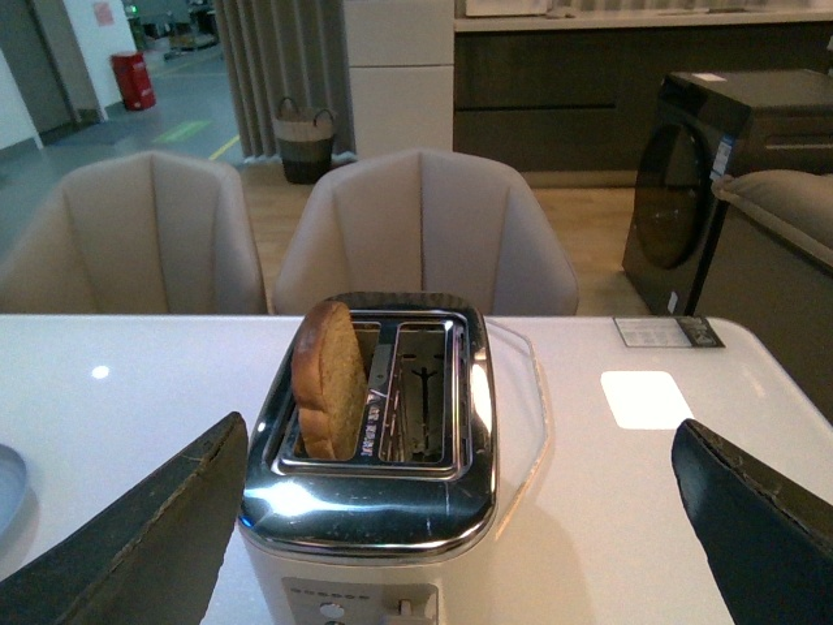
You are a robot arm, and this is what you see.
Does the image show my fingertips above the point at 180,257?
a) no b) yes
a)
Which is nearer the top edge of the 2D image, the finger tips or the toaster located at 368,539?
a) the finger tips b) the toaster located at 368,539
a)
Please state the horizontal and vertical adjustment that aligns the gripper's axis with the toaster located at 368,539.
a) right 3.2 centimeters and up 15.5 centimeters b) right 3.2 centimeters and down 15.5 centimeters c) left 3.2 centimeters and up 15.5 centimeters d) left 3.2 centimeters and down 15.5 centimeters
d)
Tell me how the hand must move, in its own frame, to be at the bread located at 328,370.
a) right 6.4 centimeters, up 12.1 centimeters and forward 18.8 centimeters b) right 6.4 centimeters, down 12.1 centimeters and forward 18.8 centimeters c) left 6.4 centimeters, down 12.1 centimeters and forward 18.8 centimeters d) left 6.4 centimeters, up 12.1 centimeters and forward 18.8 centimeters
c)
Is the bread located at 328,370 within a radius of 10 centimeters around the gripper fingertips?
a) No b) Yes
a)
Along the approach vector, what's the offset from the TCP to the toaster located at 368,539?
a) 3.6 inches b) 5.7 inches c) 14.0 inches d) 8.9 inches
a)
